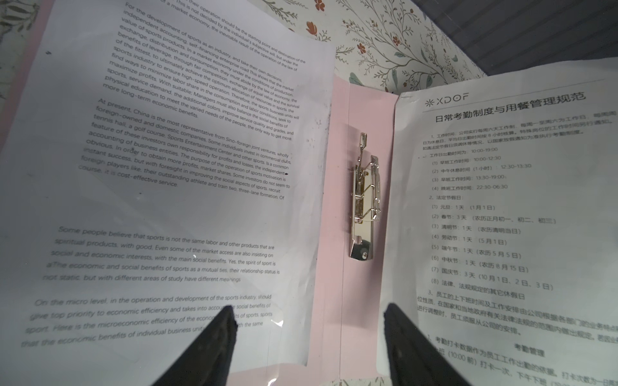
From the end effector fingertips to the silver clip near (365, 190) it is 169 mm.
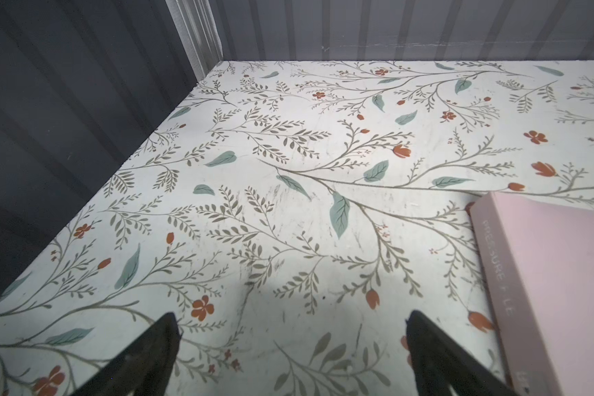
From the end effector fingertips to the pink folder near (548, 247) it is 153 mm.
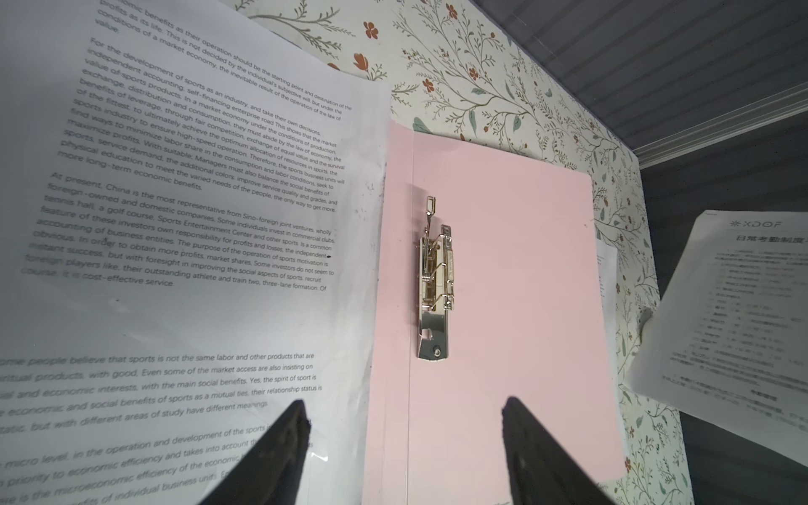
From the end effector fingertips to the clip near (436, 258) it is 163 mm.
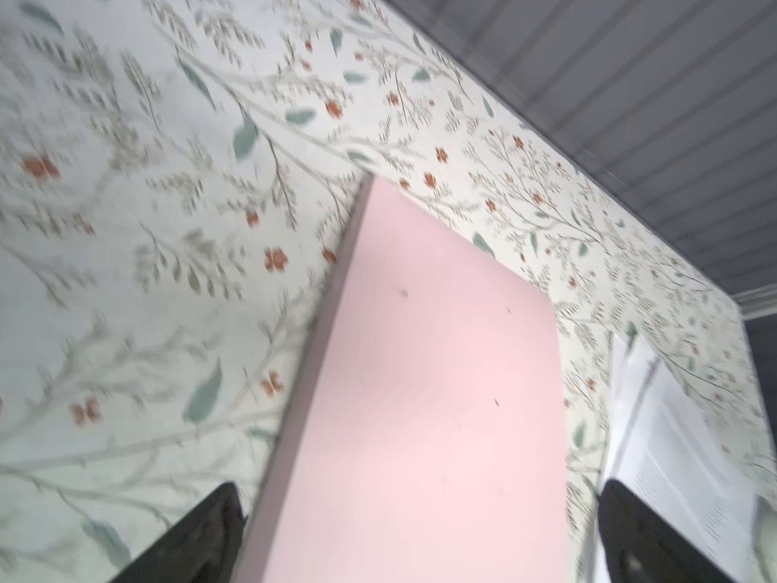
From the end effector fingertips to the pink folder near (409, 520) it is 174 mm.
